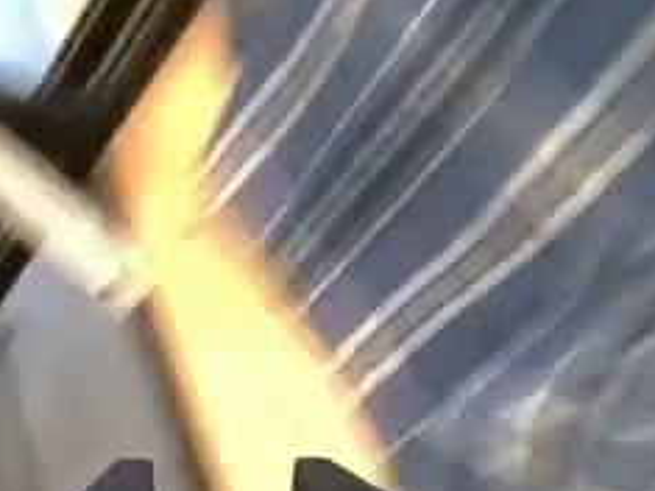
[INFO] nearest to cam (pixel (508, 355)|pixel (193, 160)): pixel (508, 355)
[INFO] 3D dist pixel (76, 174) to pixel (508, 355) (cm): 31.0
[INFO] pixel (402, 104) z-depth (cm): 35.0
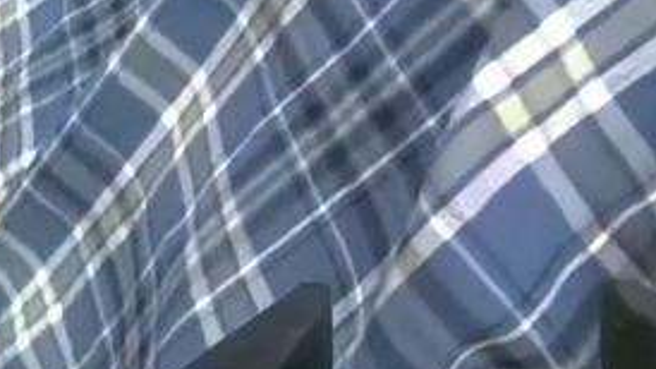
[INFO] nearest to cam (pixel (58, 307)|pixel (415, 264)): pixel (415, 264)
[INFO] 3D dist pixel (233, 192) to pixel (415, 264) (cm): 8.7
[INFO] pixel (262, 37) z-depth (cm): 25.3
